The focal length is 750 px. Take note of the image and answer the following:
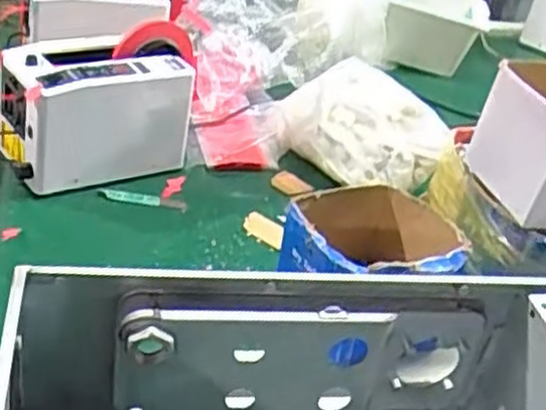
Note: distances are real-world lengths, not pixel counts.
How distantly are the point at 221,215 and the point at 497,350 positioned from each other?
45.5 cm

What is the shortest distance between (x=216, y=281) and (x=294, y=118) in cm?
55.2

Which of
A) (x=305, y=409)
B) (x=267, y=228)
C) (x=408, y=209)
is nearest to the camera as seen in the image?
(x=305, y=409)

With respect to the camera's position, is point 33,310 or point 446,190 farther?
point 446,190

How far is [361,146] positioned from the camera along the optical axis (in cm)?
97.9

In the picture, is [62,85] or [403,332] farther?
[62,85]

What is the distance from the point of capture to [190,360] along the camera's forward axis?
0.496 metres

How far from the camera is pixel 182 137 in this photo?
971 millimetres

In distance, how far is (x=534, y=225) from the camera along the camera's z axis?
75.1cm

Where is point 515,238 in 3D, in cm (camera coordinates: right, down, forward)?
(24.0, 3.3, 77.0)

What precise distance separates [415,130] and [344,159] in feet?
0.357

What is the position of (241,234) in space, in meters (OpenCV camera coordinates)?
(-0.038, 0.035, 0.897)

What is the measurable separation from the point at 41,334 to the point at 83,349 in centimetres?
3.3

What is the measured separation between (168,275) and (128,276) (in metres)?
0.026

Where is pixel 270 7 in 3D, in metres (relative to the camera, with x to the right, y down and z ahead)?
(-0.006, -0.386, 1.471)

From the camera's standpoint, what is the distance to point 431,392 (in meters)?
0.572

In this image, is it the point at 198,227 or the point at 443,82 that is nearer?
the point at 198,227

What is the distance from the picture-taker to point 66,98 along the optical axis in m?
0.849

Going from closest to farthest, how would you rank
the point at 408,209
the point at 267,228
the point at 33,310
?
the point at 33,310
the point at 408,209
the point at 267,228

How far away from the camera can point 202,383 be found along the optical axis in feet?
1.676

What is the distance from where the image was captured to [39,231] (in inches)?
32.56

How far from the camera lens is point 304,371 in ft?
1.717

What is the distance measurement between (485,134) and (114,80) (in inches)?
16.36
